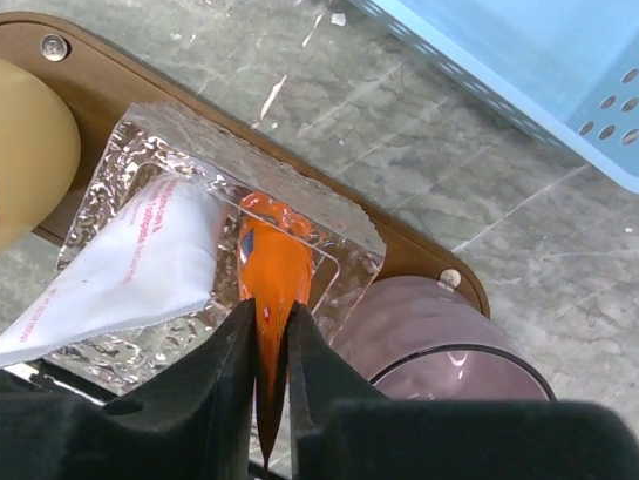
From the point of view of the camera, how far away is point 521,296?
1.012 feet

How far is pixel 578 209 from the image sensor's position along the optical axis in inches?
11.59

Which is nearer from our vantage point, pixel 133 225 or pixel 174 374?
pixel 174 374

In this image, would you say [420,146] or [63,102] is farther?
[420,146]

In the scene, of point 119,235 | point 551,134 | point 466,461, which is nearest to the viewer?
point 466,461

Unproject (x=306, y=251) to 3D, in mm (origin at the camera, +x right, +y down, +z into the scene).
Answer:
(-4, 4, 166)

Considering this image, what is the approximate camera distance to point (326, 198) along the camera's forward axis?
0.219 metres

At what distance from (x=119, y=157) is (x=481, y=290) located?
19.6 centimetres

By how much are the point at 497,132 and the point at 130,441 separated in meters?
0.270

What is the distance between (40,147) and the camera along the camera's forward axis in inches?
7.04

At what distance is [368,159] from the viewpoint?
0.910 feet

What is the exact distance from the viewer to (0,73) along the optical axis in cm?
17.0

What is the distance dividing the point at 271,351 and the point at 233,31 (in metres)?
0.189

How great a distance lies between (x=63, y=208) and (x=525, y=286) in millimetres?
259

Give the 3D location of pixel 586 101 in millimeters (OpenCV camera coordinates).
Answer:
(137, -71, 269)

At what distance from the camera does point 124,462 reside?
0.144 ft

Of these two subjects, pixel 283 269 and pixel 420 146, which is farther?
pixel 420 146

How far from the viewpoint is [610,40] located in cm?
26.5

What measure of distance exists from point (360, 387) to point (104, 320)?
0.053 meters

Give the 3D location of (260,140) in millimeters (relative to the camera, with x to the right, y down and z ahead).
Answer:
(-29, -48, 247)

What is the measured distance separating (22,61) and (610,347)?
0.363 metres

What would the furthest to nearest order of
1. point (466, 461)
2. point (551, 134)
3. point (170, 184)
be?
point (551, 134) → point (170, 184) → point (466, 461)

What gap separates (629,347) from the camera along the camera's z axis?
32.4cm
